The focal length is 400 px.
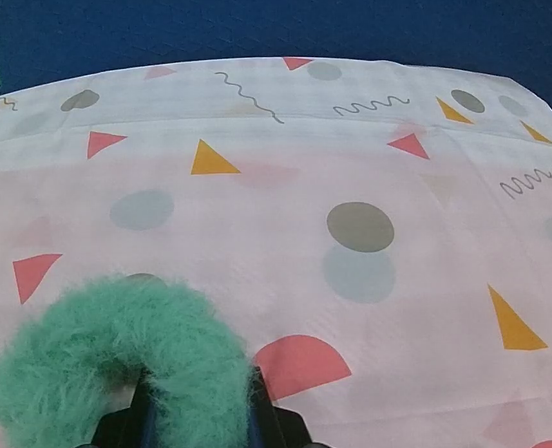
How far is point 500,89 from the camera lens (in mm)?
330

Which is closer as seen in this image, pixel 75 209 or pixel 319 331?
pixel 319 331

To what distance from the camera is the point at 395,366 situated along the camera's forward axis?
5.04 inches

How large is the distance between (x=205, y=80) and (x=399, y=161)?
156mm

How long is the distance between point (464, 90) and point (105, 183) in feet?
0.991

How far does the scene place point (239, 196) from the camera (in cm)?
19.0

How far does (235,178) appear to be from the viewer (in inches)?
7.87

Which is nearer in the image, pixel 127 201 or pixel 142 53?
pixel 127 201

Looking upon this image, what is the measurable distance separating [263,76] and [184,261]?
0.190m

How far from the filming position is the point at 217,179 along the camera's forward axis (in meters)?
0.200

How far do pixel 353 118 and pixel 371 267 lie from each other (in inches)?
4.98

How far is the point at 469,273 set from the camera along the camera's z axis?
16.2 centimetres

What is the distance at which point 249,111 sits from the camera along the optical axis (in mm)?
253

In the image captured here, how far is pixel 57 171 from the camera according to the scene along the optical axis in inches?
8.02

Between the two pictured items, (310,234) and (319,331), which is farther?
(310,234)

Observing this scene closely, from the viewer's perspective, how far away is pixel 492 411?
0.115 metres

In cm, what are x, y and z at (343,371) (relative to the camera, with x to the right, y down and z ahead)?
(2.4, 4.8, 12.6)

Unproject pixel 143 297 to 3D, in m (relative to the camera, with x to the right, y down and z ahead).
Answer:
(-0.039, 0.021, 0.110)

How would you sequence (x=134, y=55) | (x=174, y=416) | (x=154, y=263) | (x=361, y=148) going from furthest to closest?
1. (x=134, y=55)
2. (x=361, y=148)
3. (x=154, y=263)
4. (x=174, y=416)

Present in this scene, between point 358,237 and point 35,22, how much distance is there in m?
0.323

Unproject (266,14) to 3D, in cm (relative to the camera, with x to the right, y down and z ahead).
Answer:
(0.0, -17.8, 30.5)

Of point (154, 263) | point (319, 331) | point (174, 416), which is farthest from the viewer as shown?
point (154, 263)

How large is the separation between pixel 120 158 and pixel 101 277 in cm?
8.8
